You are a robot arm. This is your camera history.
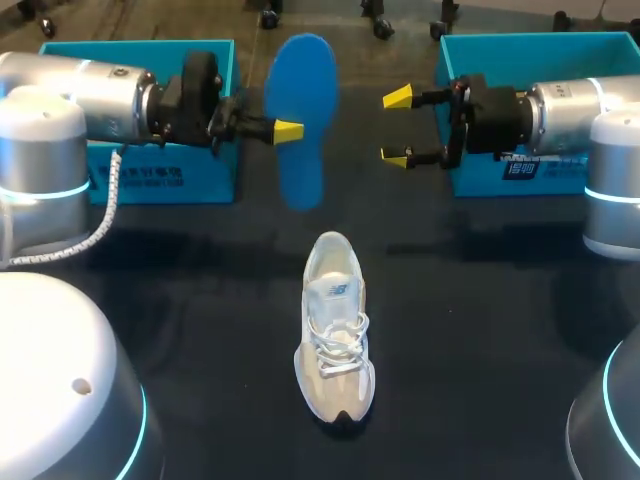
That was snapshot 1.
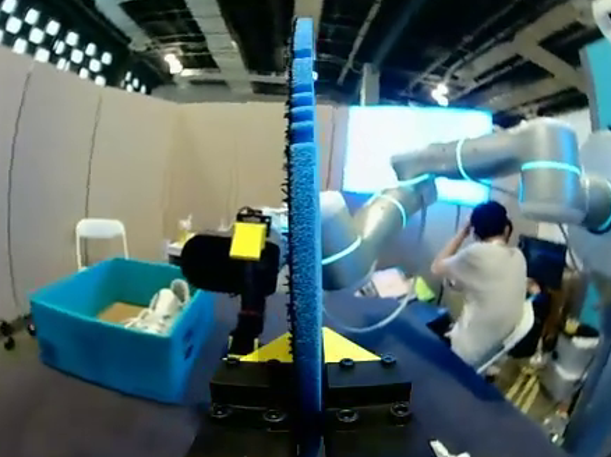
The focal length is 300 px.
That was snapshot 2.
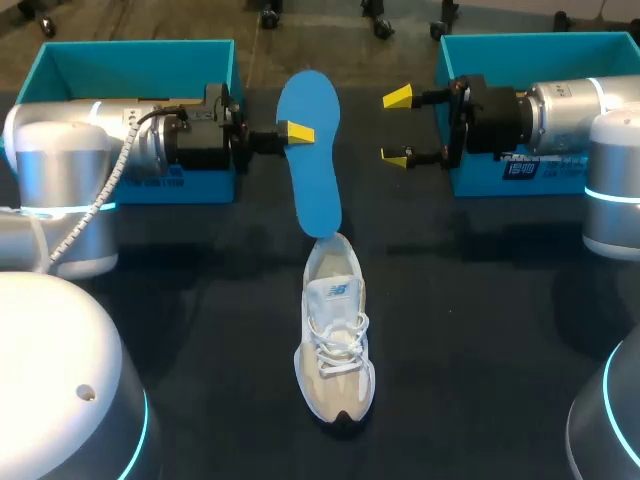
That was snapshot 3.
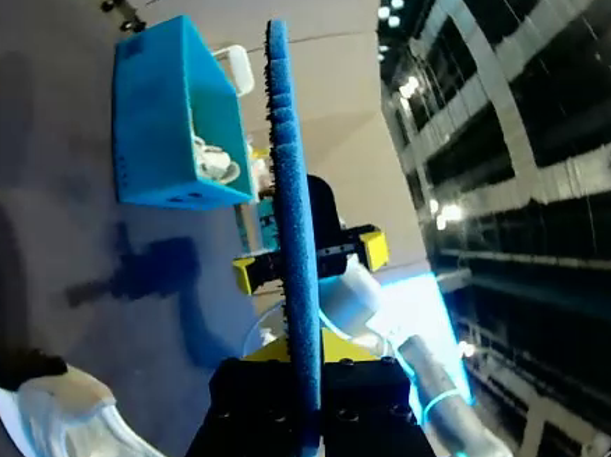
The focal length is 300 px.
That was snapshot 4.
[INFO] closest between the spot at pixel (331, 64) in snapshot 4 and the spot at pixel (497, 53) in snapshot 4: The spot at pixel (331, 64) in snapshot 4
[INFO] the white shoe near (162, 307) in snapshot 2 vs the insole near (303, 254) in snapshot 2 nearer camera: The insole
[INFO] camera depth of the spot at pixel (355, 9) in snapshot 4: 1.78 meters
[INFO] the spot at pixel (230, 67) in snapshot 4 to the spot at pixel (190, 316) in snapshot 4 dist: 2.18 meters
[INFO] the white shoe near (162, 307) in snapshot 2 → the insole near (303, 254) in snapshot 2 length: 0.56 meters
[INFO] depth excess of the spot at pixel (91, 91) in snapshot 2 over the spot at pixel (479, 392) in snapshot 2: 1.19 meters
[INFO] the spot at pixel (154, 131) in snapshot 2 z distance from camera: 2.38 meters
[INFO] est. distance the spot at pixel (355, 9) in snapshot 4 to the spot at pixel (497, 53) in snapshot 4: 3.05 meters
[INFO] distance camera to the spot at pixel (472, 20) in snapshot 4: 3.34 meters
